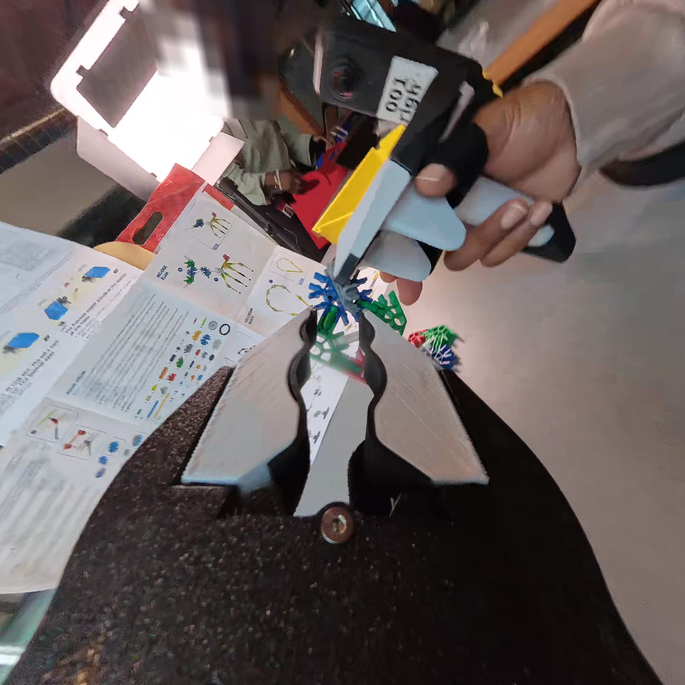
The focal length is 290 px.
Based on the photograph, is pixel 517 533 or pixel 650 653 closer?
pixel 517 533

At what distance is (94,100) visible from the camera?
1.345 feet

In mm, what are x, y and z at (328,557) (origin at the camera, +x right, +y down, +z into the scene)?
(-2, 36, 48)

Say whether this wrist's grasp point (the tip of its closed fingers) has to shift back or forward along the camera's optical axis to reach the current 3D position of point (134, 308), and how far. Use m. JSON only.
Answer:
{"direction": "forward", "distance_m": 0.247}

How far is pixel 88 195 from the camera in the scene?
3192 millimetres

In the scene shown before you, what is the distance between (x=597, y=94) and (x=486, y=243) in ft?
0.296

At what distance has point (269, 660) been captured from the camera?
3.8 centimetres

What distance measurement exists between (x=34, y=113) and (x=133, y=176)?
333.3cm

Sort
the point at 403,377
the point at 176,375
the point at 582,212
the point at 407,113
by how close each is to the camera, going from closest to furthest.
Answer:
the point at 403,377 < the point at 407,113 < the point at 582,212 < the point at 176,375

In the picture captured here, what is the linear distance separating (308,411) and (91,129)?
558 mm

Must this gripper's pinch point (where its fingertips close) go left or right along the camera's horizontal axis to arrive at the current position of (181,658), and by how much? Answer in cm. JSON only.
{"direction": "left", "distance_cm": 2.1}

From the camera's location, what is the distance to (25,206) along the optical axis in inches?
110.52

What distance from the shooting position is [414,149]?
0.473ft

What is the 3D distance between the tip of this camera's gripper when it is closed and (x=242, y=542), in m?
0.115

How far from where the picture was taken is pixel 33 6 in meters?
2.542

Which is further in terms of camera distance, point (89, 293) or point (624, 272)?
point (89, 293)

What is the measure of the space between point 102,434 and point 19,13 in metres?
4.415

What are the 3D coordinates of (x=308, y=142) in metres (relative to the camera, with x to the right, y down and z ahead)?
(-0.196, -1.134, 1.633)

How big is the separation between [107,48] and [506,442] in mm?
669

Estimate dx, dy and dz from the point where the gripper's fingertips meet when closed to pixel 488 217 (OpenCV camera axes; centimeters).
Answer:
(9.2, -6.4, 2.8)

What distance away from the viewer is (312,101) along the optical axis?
418.8 cm

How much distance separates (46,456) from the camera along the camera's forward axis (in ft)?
1.034

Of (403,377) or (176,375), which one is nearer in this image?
(403,377)

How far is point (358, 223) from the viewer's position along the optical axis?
0.489 ft

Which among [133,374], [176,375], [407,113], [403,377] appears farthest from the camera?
[176,375]

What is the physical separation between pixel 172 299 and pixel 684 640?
529 millimetres

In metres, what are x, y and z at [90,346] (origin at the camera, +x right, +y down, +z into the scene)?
(-0.315, 0.005, 0.359)
